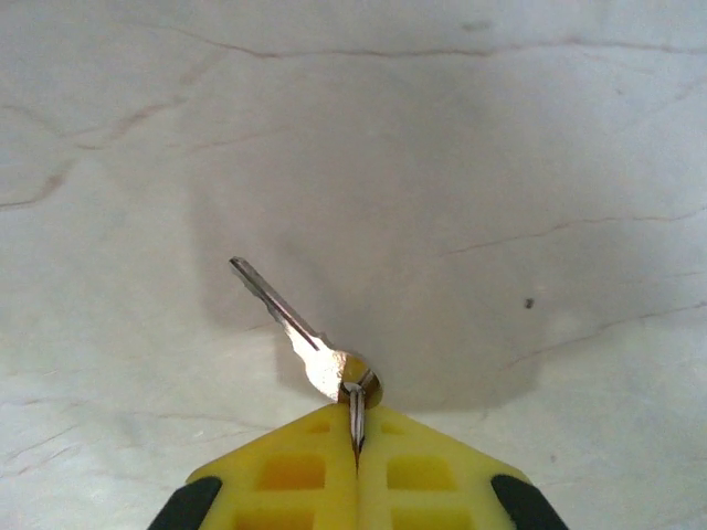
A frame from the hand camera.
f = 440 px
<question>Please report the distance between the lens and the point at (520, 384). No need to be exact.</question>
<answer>4 in</answer>
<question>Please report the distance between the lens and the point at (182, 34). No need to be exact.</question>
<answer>3 in</answer>
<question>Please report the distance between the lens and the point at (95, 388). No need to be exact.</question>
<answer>4 in</answer>
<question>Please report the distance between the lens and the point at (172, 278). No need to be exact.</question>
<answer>4 in</answer>
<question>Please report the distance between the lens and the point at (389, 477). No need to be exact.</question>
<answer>3 in</answer>
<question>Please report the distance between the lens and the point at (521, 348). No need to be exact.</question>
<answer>4 in</answer>
